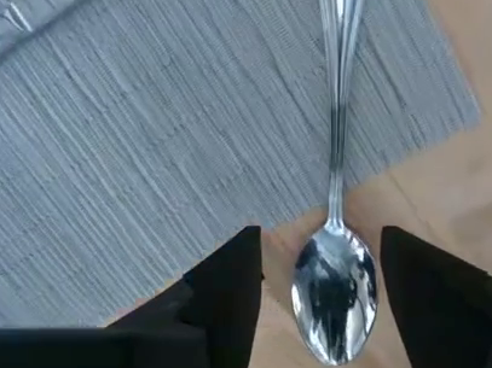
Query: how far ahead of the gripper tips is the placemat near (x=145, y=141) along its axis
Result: About 0.074 m, forward only.
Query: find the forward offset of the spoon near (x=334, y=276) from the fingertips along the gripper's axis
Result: Still 0.044 m.
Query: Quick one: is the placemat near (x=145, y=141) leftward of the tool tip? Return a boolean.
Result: True
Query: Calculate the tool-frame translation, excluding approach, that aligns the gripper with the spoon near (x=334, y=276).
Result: It's 0.008 m right and 0.039 m down.
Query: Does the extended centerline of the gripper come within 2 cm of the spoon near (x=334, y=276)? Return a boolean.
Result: False
